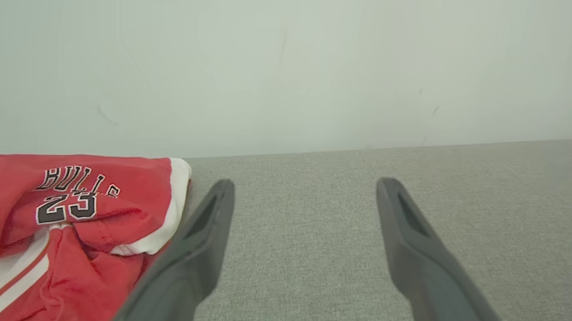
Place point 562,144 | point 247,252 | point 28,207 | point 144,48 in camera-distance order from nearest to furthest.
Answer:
point 28,207 → point 247,252 → point 562,144 → point 144,48

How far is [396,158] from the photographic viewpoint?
46.0cm

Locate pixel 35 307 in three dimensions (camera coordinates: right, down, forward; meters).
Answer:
(-0.168, 0.099, 0.235)

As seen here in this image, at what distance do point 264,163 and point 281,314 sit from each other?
0.244 metres

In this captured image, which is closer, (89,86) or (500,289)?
(500,289)

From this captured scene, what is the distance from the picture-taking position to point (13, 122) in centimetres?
63.5

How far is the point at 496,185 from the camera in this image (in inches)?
14.92

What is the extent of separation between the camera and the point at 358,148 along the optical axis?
663 millimetres

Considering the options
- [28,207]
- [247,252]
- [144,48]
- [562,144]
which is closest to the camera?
[28,207]

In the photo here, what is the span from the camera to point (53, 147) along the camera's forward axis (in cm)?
65.3

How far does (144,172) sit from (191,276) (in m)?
0.270

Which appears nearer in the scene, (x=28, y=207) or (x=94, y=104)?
(x=28, y=207)

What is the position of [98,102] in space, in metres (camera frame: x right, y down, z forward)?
(-0.320, -0.098, 0.623)

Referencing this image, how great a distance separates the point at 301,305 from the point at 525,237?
20.9 cm

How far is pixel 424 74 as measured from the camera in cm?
60.7

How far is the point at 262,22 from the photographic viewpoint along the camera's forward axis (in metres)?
0.574

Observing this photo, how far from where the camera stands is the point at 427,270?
7.8cm

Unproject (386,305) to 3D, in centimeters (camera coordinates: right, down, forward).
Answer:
(7.3, 10.6, 25.1)

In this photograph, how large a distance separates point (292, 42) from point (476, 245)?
0.421 m

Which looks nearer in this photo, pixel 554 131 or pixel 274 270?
pixel 274 270

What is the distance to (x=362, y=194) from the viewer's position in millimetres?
376

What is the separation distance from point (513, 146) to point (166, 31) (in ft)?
1.795

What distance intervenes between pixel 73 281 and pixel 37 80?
0.520 meters
